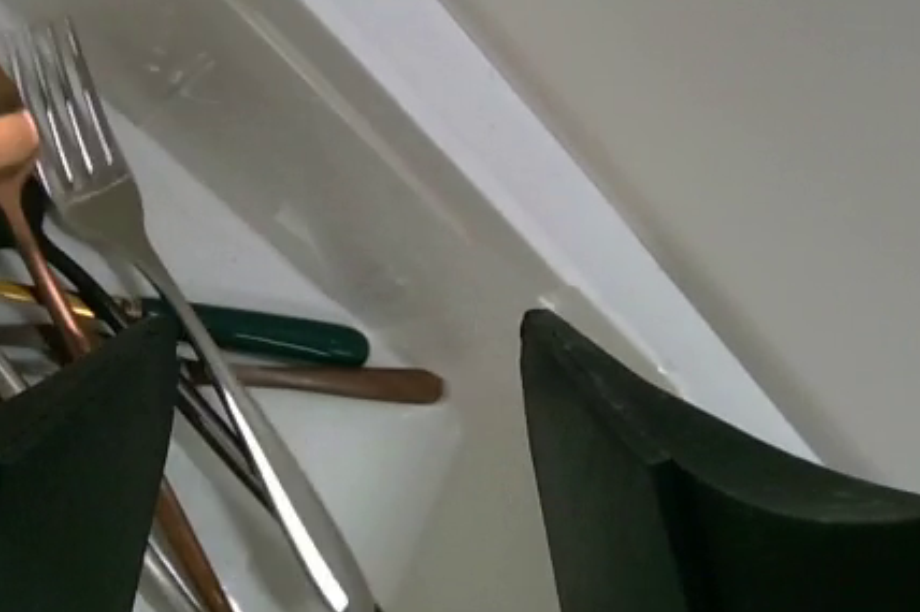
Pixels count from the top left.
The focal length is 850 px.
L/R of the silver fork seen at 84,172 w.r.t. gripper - Left.
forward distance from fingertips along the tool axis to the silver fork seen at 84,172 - 8 centimeters.
